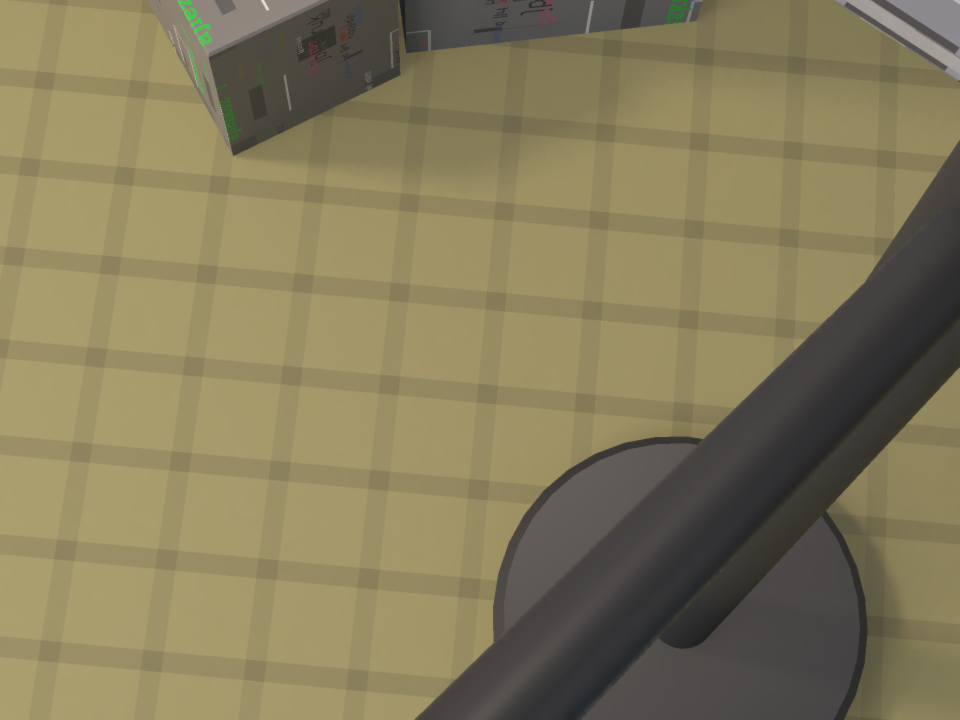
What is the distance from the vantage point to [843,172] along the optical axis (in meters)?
0.619

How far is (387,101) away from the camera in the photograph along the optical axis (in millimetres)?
623

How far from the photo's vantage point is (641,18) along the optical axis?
2.054 feet

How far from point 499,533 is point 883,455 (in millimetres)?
124

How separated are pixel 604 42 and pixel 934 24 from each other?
10.9cm

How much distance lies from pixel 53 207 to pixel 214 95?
0.234 feet

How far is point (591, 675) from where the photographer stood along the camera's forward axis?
18.5 centimetres

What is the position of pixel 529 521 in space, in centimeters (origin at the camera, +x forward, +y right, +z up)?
(56.9, 1.5, -4.9)

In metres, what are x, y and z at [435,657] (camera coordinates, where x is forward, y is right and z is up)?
(0.569, -0.013, -0.090)

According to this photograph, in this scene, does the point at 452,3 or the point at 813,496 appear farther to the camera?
the point at 452,3

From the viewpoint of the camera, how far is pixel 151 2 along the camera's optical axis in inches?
24.46

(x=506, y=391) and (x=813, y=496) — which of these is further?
(x=506, y=391)

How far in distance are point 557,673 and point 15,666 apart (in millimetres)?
415

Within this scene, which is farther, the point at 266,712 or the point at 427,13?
the point at 427,13

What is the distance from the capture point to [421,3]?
59.5 centimetres

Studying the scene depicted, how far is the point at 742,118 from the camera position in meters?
0.624

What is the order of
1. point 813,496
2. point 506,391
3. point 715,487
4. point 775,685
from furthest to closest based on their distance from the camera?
point 506,391 > point 775,685 > point 813,496 > point 715,487

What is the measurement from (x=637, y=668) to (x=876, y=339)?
350mm

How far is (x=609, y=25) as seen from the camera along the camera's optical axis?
0.628 m

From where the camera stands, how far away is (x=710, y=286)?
607mm

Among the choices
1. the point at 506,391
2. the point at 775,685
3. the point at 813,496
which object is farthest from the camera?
the point at 506,391

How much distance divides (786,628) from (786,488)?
14.36 inches

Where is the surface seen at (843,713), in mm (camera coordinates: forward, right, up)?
(556, 107, -104)
